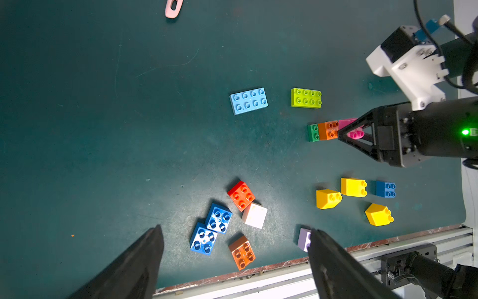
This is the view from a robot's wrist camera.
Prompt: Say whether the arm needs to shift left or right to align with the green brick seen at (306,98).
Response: Right, I think.

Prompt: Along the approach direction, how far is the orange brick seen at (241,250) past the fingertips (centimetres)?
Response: About 10.5 centimetres along the axis.

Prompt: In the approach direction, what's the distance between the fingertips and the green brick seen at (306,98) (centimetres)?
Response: I'd say 25.7 centimetres.

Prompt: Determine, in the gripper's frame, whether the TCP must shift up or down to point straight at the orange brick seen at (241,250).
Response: Move down.

